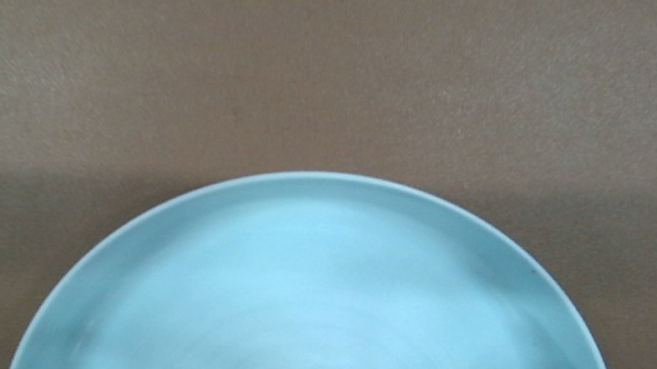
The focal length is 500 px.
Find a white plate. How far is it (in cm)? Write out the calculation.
Pixel: (255, 281)
Edges: (14, 359), (601, 359)
Size in the image = 601 - 14 = 587 px
Actual size ≈ 16.8 cm
Depth = focal length · actual size / size in the image = 500 · 16.8 / 587 = 14.3 cm
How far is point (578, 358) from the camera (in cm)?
14.2
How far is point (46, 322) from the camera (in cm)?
14.4
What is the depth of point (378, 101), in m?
0.147
